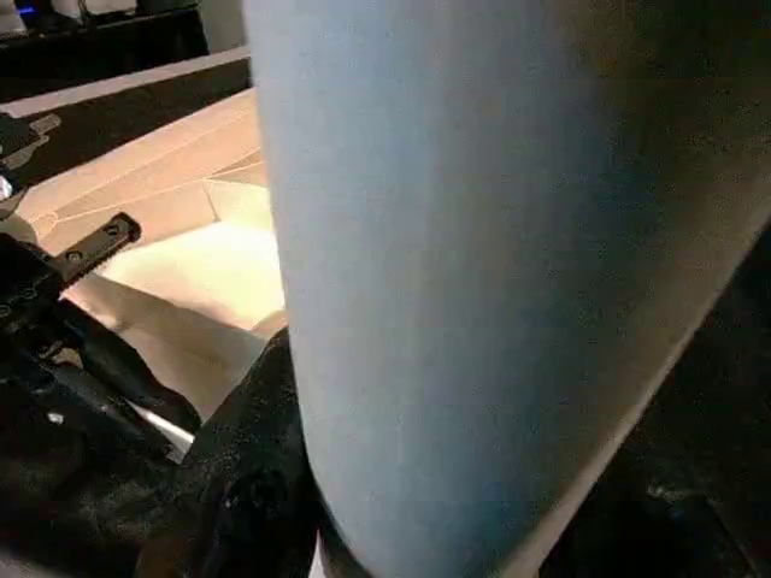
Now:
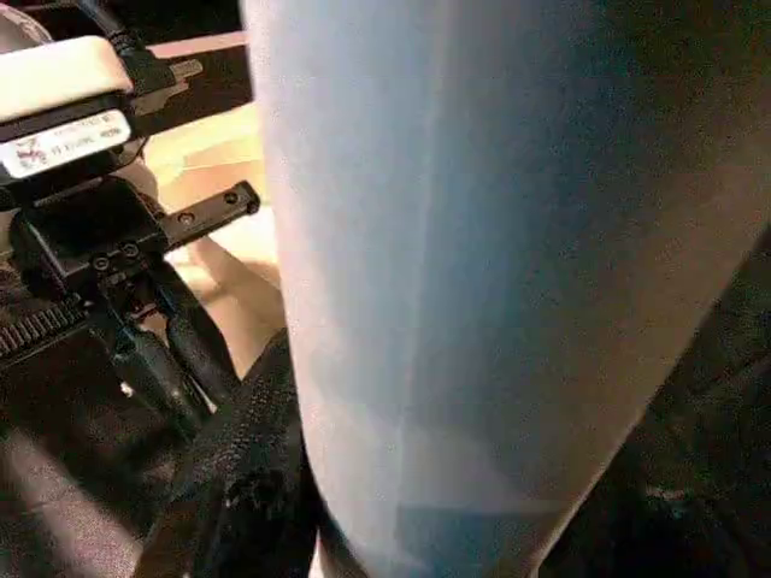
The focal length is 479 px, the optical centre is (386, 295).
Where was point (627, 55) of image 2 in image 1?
on the gripper
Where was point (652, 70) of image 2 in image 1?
on the gripper
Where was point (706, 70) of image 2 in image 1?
on the gripper
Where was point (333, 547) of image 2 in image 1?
on the gripper
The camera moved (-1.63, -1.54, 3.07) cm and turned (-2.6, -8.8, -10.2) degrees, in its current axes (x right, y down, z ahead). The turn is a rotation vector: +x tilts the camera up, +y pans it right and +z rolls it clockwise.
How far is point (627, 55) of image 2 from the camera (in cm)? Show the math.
Same point in image 1: it moves with the camera, so can't triangulate
Estimated depth ≈ 3.3 cm
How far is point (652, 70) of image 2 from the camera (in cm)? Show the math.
Same point in image 1: it moves with the camera, so can't triangulate
Estimated depth ≈ 3.4 cm
